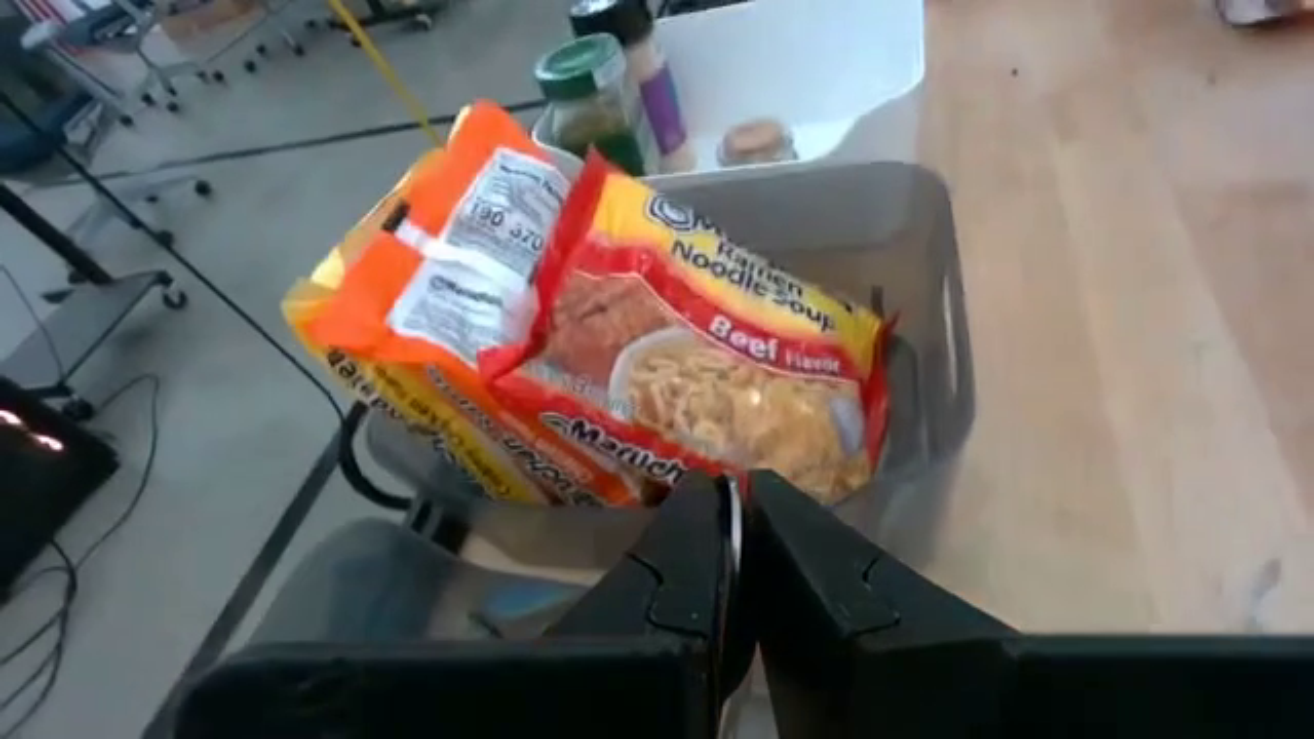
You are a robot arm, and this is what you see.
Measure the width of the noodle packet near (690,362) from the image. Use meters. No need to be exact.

0.13 meters

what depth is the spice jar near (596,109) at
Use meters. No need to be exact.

0.32 meters

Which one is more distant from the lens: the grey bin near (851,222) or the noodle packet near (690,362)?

the grey bin

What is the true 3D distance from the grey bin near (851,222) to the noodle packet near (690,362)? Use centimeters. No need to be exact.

9 centimeters

